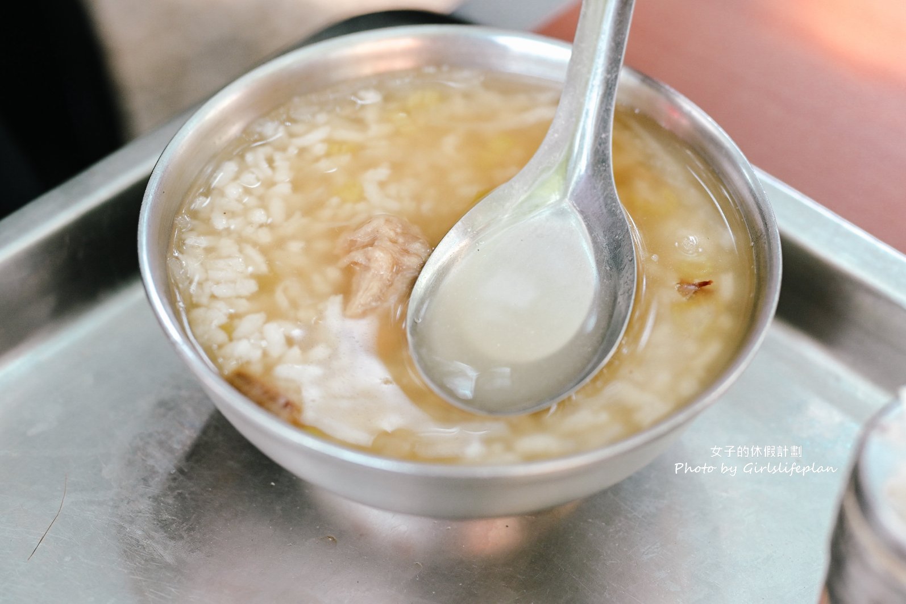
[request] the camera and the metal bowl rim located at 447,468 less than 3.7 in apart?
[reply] No.
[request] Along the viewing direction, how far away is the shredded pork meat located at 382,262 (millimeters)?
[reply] ~262 mm.
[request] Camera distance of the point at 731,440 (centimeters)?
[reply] ~28.0 cm.
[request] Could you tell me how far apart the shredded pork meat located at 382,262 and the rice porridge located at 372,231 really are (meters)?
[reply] ~0.010 m.
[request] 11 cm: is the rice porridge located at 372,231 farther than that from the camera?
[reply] Yes.
